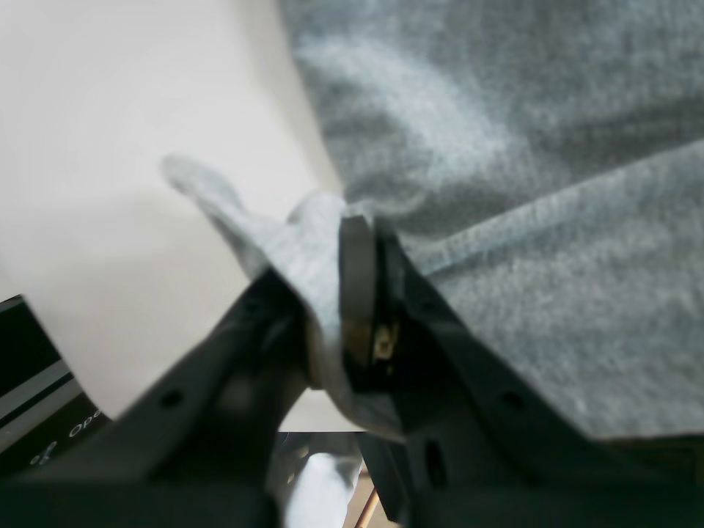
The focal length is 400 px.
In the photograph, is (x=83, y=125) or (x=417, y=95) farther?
(x=83, y=125)

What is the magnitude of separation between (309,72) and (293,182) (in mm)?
48

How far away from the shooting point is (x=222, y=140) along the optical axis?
0.196 metres

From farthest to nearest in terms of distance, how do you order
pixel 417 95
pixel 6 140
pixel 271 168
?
1. pixel 6 140
2. pixel 271 168
3. pixel 417 95

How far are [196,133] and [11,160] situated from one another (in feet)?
0.570

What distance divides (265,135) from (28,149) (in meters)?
0.189

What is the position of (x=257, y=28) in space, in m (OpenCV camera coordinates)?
(-0.040, -0.099, 0.167)

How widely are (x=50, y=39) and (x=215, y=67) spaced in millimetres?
112

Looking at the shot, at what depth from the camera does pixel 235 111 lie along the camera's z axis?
0.187 meters

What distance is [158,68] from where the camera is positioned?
0.194m

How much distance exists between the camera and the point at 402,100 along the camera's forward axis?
5.84 inches

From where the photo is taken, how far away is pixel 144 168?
0.224 metres

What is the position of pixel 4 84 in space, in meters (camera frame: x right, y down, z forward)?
(-0.216, -0.112, 0.243)

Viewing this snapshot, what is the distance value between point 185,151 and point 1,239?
23.2cm

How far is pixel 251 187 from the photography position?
0.200 metres

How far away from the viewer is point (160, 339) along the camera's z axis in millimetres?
284

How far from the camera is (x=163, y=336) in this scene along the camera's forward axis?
0.282 metres

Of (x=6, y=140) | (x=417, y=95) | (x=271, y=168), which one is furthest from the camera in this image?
(x=6, y=140)

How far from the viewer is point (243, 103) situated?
18.3 centimetres

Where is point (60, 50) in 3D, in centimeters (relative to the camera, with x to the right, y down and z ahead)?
(-15.9, -11.7, 21.4)

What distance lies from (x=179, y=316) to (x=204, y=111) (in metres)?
0.138

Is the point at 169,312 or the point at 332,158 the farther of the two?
the point at 169,312
